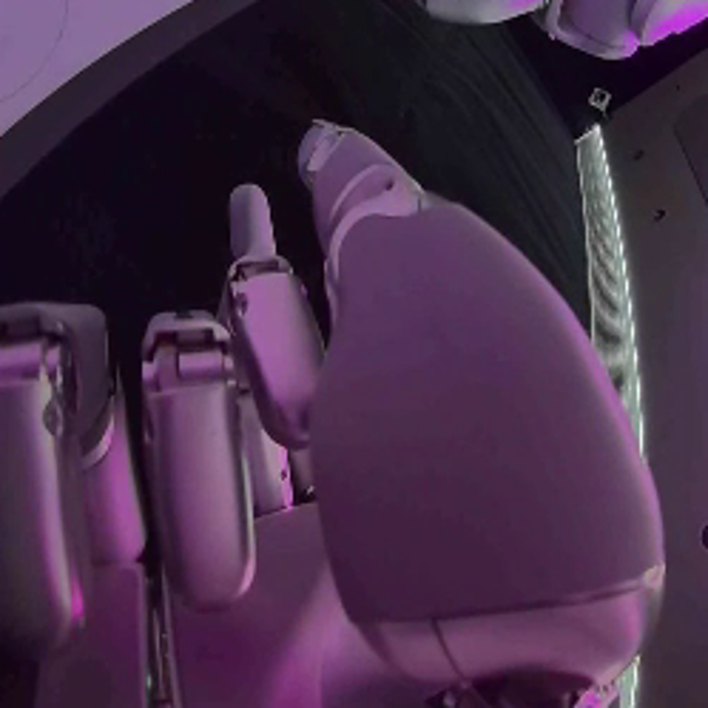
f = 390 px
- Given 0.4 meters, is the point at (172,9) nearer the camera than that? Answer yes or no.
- Yes
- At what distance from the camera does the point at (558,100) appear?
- 2.32 meters
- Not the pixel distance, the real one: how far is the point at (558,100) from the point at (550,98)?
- 0.08 meters
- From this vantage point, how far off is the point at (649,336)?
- 1.36 meters
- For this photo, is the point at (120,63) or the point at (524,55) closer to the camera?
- The point at (120,63)
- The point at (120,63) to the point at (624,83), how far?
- 3.11 meters
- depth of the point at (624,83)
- 2.04 meters
